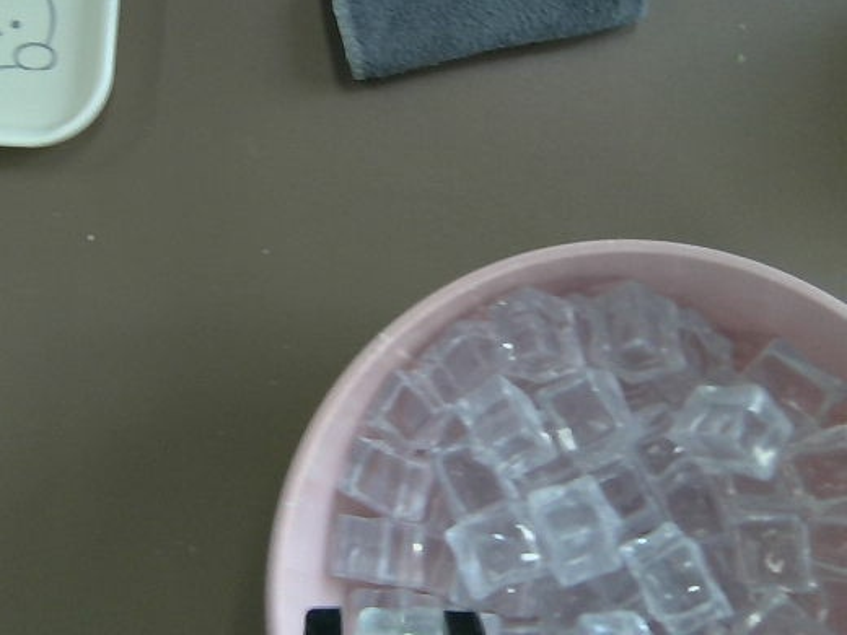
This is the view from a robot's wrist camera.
The pink bowl at (751, 300) never gets reached by a sideways scan starting at the image centre if the scan goes which way, left or right?
Answer: left
Would the ice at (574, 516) appear on the left or right if this photo were shown mirrored?
Answer: left
